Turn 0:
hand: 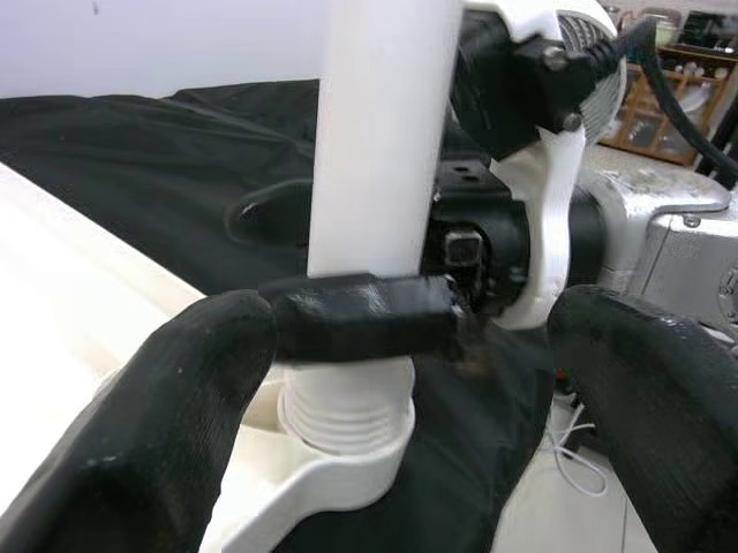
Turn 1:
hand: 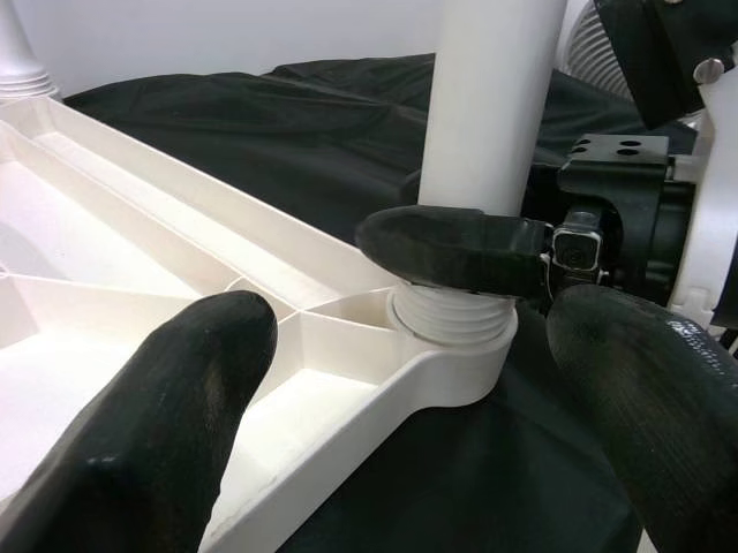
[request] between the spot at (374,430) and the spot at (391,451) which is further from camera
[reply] The spot at (391,451).
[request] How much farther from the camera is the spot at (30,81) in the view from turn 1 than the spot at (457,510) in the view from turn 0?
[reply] 18.2 centimetres.
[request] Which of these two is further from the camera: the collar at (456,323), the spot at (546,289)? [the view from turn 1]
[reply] The collar at (456,323).
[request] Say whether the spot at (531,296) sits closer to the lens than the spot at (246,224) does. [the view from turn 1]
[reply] Yes.
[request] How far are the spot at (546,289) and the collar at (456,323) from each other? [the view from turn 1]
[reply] 4.5 centimetres.
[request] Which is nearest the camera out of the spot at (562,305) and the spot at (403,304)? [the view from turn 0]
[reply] The spot at (562,305).
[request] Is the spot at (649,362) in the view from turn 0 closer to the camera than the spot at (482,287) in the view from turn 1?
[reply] Yes.
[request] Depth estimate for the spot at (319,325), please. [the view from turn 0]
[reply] 12.0 centimetres.
